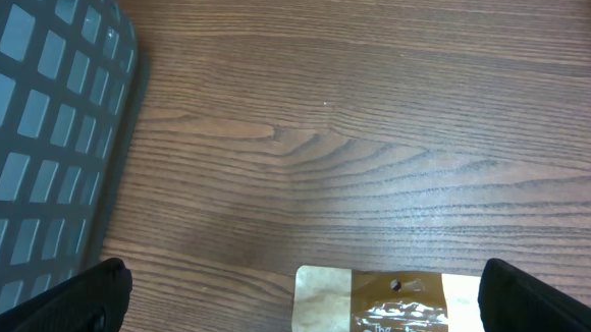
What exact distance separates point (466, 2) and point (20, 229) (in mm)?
375

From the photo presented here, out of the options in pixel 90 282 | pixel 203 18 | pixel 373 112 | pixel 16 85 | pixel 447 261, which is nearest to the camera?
pixel 90 282

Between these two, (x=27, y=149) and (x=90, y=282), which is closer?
(x=90, y=282)

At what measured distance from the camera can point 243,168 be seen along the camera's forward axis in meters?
0.29

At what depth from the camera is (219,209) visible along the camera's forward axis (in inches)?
11.26

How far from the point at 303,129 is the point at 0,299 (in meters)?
0.23

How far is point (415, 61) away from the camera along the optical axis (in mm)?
288

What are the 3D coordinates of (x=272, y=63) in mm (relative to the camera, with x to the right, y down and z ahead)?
(-21, -94, 304)

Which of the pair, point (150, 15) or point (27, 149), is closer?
point (27, 149)

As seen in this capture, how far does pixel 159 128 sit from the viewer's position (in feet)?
1.00

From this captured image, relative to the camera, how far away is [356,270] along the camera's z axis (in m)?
0.26

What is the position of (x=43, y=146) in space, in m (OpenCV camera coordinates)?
(-0.147, -0.012, 0.193)

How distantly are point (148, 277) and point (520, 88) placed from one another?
1.159ft

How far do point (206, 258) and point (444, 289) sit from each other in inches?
7.48

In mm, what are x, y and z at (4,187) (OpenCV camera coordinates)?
(-152, 11, 174)

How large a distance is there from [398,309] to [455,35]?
0.771 feet

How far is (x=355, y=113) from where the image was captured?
0.940ft

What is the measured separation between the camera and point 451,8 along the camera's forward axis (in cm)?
29.2

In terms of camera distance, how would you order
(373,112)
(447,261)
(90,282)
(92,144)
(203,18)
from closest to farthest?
(90,282) < (92,144) < (447,261) < (373,112) < (203,18)

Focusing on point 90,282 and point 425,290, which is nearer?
point 90,282

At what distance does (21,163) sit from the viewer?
0.18 meters

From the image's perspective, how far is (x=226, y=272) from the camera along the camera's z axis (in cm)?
27.6

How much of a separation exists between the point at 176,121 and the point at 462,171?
0.25 meters
